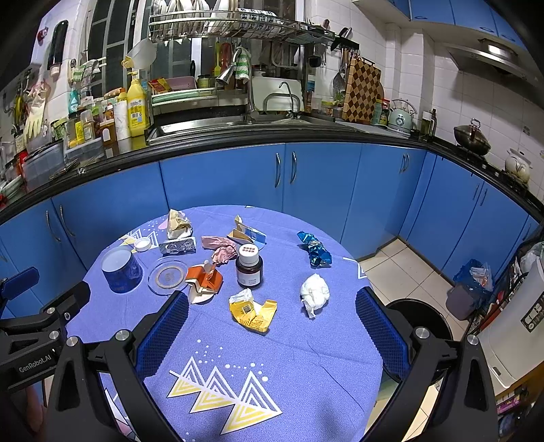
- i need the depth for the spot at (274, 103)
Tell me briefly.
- Around 93.2 cm.
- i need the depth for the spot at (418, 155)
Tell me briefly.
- Around 97.8 cm.
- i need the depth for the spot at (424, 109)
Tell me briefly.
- Around 113.4 cm.
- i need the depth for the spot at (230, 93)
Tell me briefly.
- Around 88.0 cm.
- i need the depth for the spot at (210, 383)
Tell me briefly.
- Around 20.2 cm.
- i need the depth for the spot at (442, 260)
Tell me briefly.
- Around 106.7 cm.
